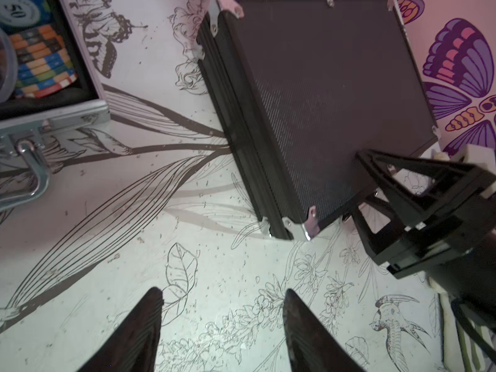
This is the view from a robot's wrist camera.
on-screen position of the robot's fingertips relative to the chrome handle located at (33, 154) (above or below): below
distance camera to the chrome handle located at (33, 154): 13.7 cm
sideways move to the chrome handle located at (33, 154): 12.5 cm left
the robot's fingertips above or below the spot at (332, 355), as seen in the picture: above
